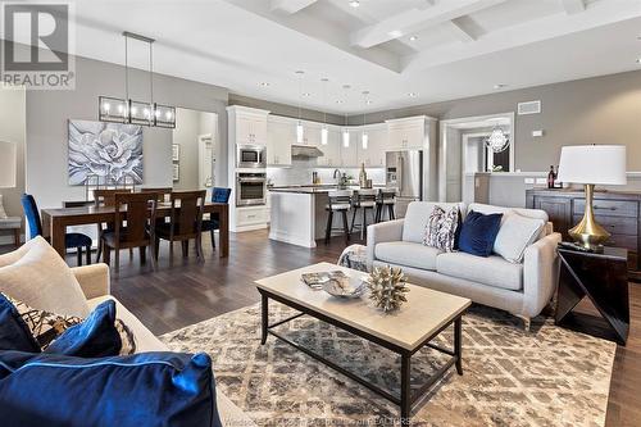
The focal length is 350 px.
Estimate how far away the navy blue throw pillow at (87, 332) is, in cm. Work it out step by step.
Edges: (44, 349), (121, 348)
Real size ≈ 17.6 cm
Size in the image = sqrt((121 - 44)^2 + (349 - 348)^2) = 77 px
Distance from the camera = focal length * real size / size in the image = 350 * 17.6 / 77 = 80.0 cm
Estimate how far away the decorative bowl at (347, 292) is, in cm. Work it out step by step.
Edges: (322, 288), (365, 288)
Real size ≈ 27.6 cm
Size in the image = 365 - 322 = 43 px
Distance from the camera = focal length * real size / size in the image = 350 * 27.6 / 43 = 224.7 cm
